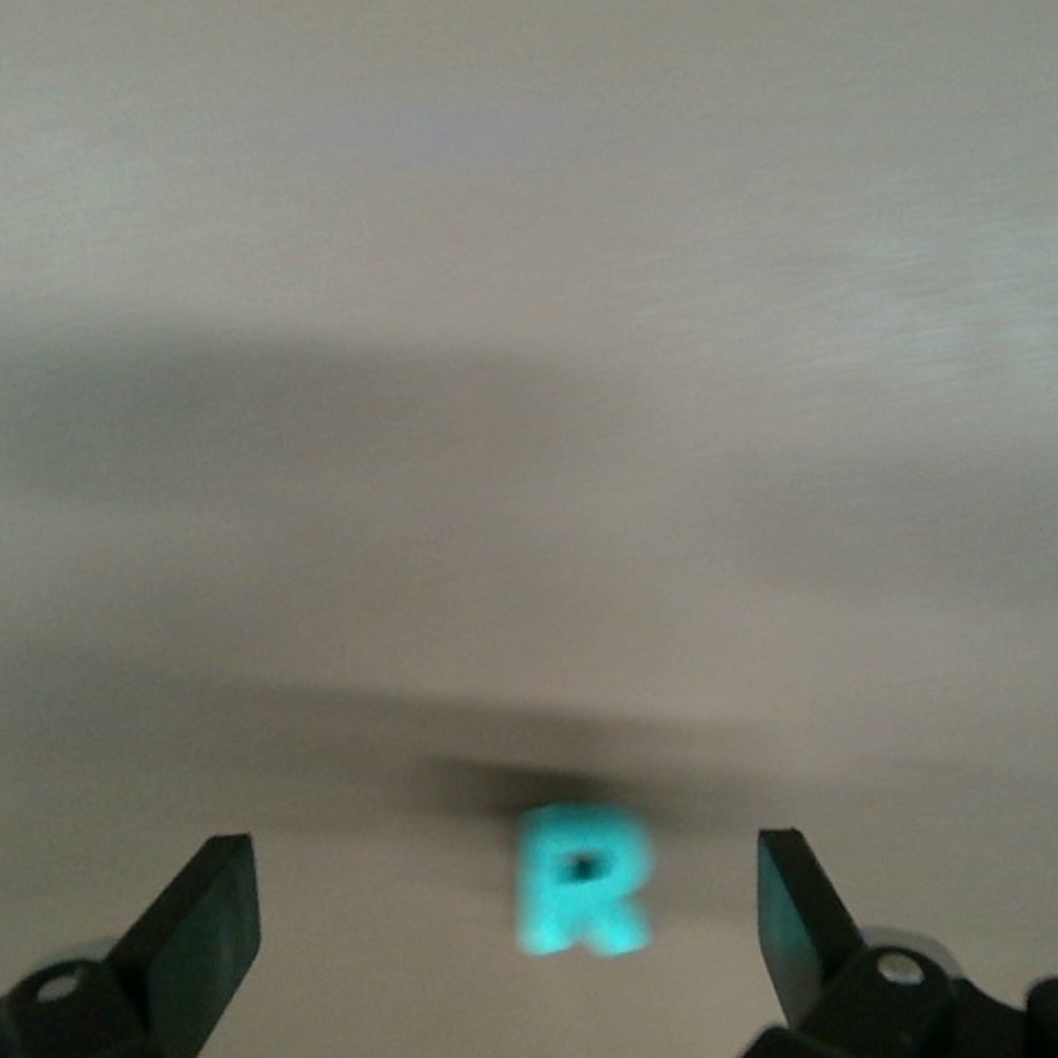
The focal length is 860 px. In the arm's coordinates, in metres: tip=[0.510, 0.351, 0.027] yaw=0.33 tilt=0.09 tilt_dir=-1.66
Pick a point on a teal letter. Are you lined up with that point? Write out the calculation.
Teal letter: pixel (587, 858)
Spot straight below the gripper: (520, 766)
Error right in the image ≈ 0.015 m
Error up in the image ≈ -0.022 m
Image right, in the arm's axes = (cos(yaw), sin(yaw)) = (cos(0.33), sin(0.33)) = (0.946, 0.324)
Image up, in the arm's axes = (-sin(yaw), cos(yaw)) = (-0.324, 0.946)
Move = error right · image right + error up · image up = 0.015 · (0.946, 0.324) + (-0.022) · (-0.324, 0.946) = (0.021, -0.016) m
New position = tip + move = (0.510, 0.351) + (0.021, -0.016) = (0.531, 0.335) m
Distance to move = √(0.021² + (-0.016)²) = 0.026 m
Lined up (within 0.02 m)? 0.026 ≥ 0.02, so no
